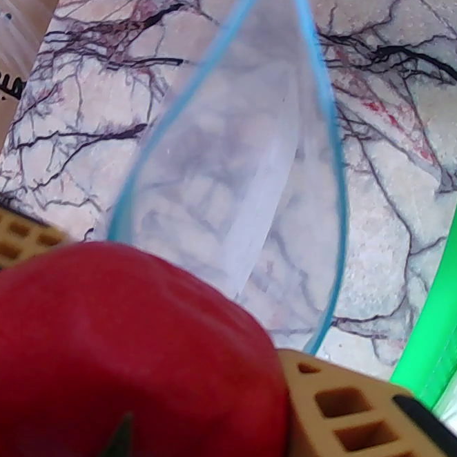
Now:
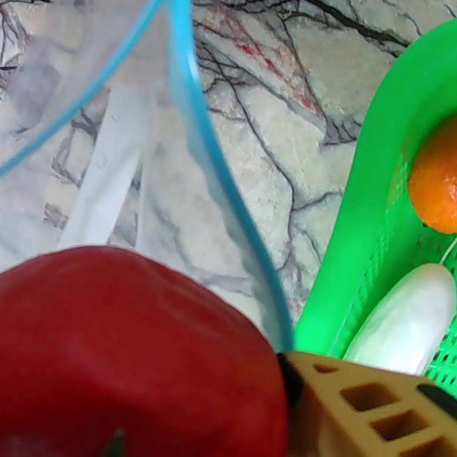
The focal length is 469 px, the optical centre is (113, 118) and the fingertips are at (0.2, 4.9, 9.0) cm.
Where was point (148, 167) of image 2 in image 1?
[283, 218]
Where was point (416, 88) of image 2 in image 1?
out of view
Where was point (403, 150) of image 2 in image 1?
out of view
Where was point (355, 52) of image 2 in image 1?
out of view
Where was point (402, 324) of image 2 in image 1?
out of view
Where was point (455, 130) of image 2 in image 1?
out of view
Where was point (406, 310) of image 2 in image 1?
out of view
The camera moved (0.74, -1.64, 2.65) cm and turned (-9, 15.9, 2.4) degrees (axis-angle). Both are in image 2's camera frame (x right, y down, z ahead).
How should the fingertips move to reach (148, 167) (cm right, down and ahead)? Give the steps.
In image 1: (283, 218)
Lens distortion: too large to triangulate
Depth by eye ≈ 30.0 cm
Right of the camera = (x − centre x) × depth ÷ focal length = (148 − 113) × 30.0 ÷ 469 = 2.2 cm
Down from the camera = (y − centre y) × depth ÷ focal length = (167 − 118) × 30.0 ÷ 469 = 3.1 cm
From the fingertips = (right, down, depth) − fingertips = (2.2, 3.1, 30.0) − (0.2, 4.9, 9.0) = (2.0, -1.8, 21.0) cm
Between the fingers? no
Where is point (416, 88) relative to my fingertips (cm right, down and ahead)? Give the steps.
In image 1: out of view, so can't triangulate
Depth by eye ≈ 14.8 cm
Right of the camera ≈ 11.6 cm
Down from the camera ≈ -1.2 cm
From the fingertips = (right, down, depth) − fingertips = (11.6, -1.2, 14.8) − (0.2, 4.9, 9.0) = (11.4, -6.1, 5.8) cm
Between the fingers? no
